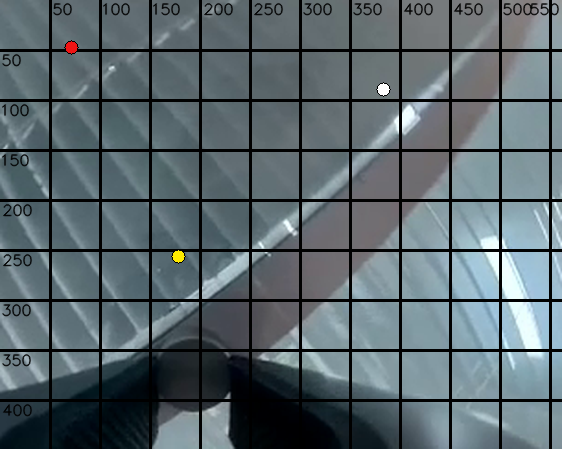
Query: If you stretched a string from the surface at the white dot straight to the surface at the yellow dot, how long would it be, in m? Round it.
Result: 0.18 metres
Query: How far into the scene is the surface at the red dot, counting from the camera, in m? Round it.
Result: 0.14 metres
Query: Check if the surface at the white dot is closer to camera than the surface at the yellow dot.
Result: no
